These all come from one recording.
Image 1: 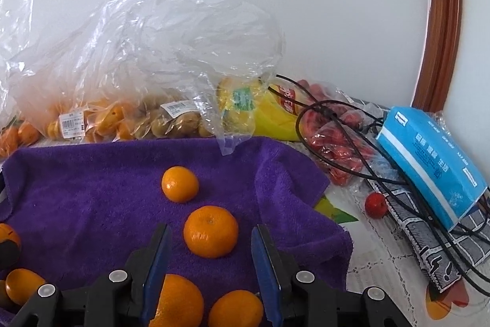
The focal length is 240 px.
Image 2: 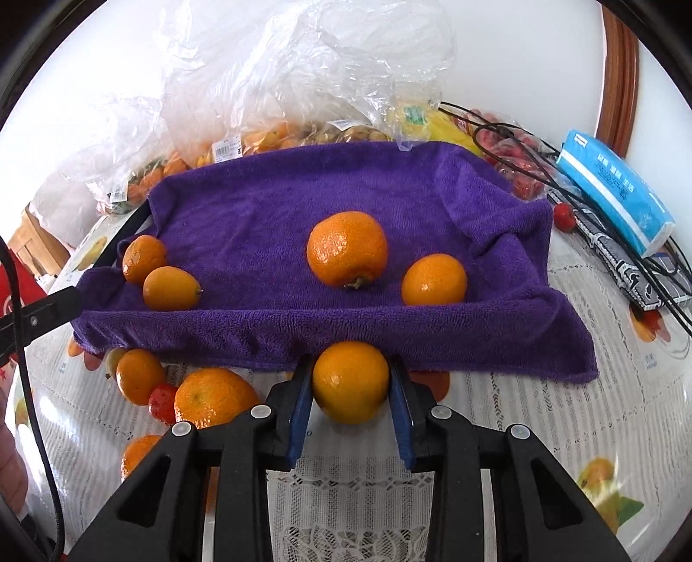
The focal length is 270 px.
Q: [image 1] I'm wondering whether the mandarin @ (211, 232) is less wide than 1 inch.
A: No.
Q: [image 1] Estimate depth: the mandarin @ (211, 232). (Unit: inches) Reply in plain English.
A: Maybe 6.7 inches.
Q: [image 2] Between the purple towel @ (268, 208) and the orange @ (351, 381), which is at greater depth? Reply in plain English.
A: The purple towel, I'd say.
